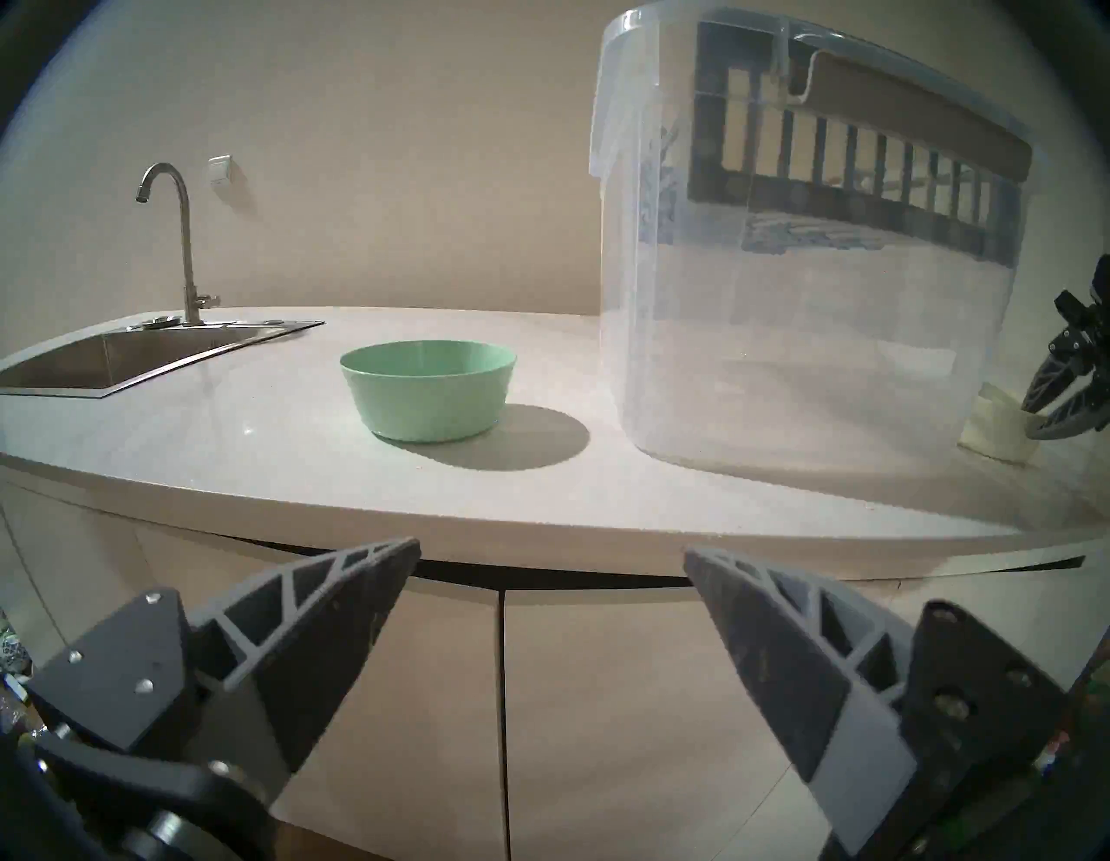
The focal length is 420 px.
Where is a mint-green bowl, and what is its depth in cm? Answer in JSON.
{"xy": [427, 387], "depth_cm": 23.7}
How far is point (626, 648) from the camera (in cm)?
19.5
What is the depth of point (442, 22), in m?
0.886
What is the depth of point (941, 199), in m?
0.172
